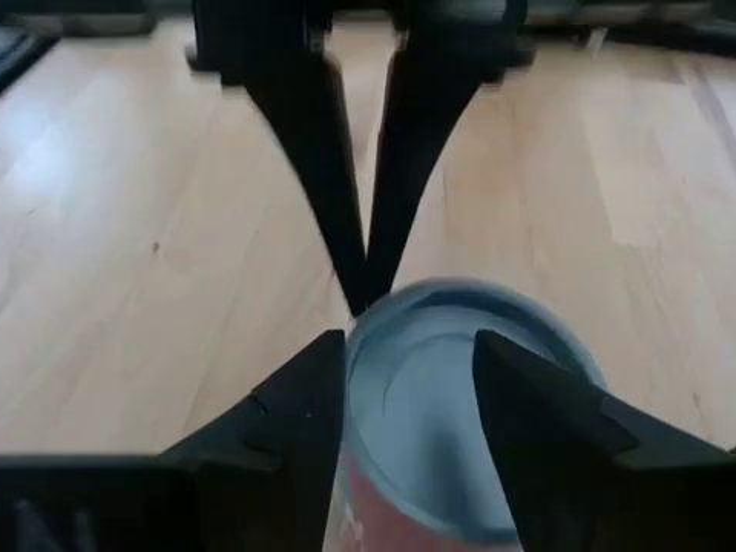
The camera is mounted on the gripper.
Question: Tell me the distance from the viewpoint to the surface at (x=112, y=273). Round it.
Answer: 22 centimetres.

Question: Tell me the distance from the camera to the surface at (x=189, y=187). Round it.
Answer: 26 centimetres.

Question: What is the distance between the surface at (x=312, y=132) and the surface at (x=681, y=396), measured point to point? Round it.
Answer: 19 centimetres.

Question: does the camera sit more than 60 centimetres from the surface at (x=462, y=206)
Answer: Nope.

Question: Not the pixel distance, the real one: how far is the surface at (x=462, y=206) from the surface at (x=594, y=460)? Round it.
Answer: 22 centimetres.

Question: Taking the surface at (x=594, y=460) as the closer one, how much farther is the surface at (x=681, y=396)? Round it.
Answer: 14 centimetres.

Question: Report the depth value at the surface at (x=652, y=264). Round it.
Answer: 25 centimetres.

